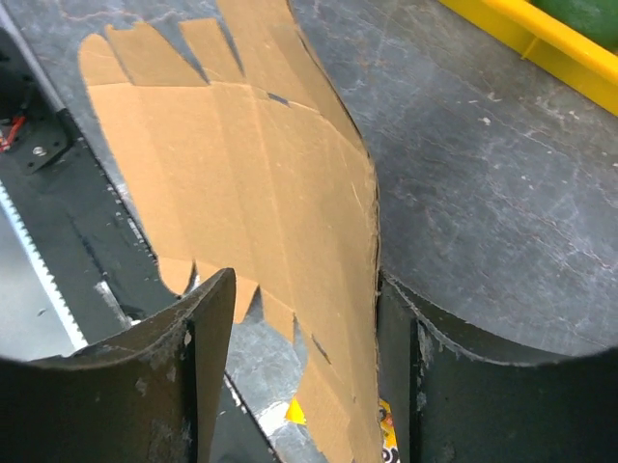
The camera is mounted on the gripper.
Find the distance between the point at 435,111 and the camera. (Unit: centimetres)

36.9 cm

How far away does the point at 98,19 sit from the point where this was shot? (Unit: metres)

0.456 m

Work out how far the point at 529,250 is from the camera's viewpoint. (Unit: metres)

0.340 m

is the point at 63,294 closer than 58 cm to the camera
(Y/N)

Y

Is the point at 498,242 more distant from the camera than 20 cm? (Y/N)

Y

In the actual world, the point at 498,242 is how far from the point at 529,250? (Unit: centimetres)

2.7 cm

